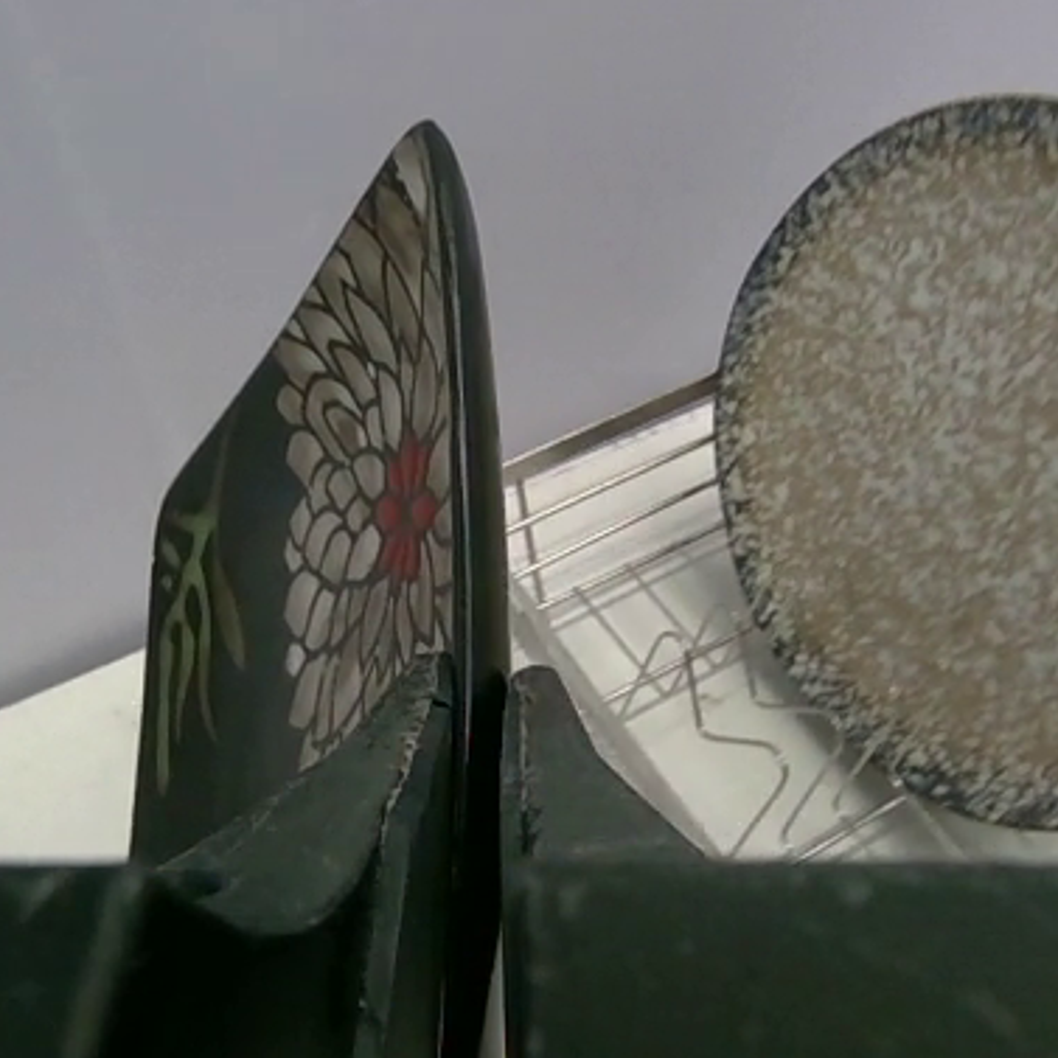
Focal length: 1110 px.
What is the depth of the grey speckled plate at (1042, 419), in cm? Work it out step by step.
Physical span ≈ 26.3 cm
Opposite edges: (1045, 99), (1045, 826)
Span in pixels = 826 - 99 = 727 px
Depth = focal length × physical span / span in pixels = 1110 × 26.3 / 727 = 40.2 cm
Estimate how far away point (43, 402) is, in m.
0.45
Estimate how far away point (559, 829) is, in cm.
8.7
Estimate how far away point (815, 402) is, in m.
0.49
